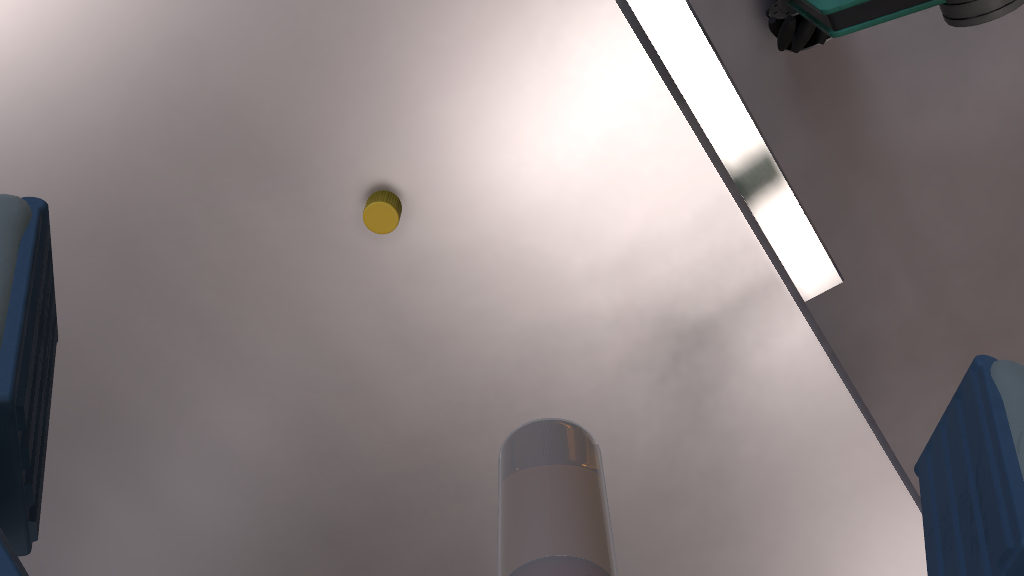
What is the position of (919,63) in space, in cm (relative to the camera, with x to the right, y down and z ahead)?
(59.5, -32.8, 129.3)

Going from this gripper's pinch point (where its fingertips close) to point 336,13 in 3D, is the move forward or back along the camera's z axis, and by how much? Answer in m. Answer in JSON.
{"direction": "forward", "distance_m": 0.267}

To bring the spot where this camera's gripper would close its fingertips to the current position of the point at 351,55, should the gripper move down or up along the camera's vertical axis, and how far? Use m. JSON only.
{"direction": "up", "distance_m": 0.114}

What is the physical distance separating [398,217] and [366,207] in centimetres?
1.6

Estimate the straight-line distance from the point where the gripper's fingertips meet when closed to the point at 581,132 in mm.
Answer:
308

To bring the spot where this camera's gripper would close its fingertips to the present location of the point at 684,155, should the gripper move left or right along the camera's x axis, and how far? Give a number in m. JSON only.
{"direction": "right", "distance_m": 0.082}

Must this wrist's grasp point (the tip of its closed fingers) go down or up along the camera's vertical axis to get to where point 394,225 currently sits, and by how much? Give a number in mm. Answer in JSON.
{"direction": "up", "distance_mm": 39}

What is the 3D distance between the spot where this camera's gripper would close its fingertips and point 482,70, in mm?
300

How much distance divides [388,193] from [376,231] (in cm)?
2.0

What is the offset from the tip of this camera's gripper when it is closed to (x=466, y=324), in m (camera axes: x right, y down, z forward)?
(-0.026, 0.011, 0.348)

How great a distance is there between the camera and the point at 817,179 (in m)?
1.383

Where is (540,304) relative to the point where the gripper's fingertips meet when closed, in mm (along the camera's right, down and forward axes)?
(14, 1, 342)

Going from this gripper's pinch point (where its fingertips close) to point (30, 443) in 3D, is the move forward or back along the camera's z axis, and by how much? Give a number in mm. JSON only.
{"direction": "back", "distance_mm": 38}

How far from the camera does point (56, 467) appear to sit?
20.54 inches

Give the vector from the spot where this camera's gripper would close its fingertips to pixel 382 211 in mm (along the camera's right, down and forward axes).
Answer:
(-64, -45, 299)

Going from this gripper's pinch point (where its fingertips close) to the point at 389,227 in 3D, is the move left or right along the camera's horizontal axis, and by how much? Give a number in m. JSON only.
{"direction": "left", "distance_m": 0.061}

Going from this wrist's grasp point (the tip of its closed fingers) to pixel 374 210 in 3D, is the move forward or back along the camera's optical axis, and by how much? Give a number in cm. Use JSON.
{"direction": "forward", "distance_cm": 29.9}

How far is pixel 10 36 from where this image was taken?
0.397 m

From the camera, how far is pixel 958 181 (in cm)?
138.6
